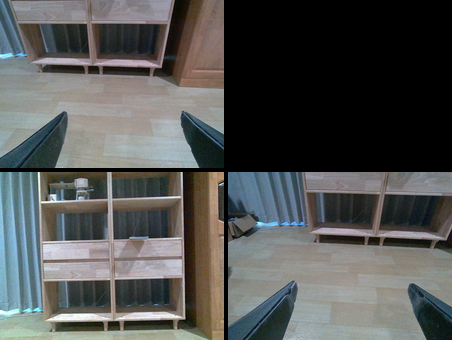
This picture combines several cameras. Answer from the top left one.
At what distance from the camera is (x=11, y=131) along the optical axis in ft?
2.379

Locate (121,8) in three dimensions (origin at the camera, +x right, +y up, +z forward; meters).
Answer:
(0.068, 0.533, 0.956)

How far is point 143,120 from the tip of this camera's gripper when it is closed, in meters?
0.743

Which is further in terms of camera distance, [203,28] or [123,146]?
[203,28]

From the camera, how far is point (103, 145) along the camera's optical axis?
2.187 feet

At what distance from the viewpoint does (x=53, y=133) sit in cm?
7.9

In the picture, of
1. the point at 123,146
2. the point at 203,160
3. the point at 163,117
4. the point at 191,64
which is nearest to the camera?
the point at 203,160

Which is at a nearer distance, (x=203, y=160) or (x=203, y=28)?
(x=203, y=160)

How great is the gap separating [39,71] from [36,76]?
0.105 meters

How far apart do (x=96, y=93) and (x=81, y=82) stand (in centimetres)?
19.5

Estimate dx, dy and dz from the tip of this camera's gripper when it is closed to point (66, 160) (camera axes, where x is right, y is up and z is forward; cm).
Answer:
(-20.4, -30.3, 49.8)

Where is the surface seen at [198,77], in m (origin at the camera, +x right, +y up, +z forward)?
(0.644, 0.063, 1.029)

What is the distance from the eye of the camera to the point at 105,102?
935mm

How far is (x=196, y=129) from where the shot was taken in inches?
3.28

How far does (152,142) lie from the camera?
2.229 feet

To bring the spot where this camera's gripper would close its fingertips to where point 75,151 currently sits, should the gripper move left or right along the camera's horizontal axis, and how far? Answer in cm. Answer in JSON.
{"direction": "left", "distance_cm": 17.6}

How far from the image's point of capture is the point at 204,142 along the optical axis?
78mm

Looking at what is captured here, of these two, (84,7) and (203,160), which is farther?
(84,7)

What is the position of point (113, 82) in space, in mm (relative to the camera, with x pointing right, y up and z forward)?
(9, 27, 1141)

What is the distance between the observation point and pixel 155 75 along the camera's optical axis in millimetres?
1224

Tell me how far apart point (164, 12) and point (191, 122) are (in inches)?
41.42

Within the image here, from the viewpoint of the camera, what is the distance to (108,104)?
915 millimetres

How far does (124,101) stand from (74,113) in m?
0.331

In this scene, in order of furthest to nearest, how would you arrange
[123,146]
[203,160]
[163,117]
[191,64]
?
[191,64] → [163,117] → [123,146] → [203,160]

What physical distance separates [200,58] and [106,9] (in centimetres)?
73.7

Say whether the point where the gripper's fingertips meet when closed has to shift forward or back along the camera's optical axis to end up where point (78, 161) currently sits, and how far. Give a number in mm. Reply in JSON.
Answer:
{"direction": "forward", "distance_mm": 498}

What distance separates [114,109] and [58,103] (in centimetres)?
37.6
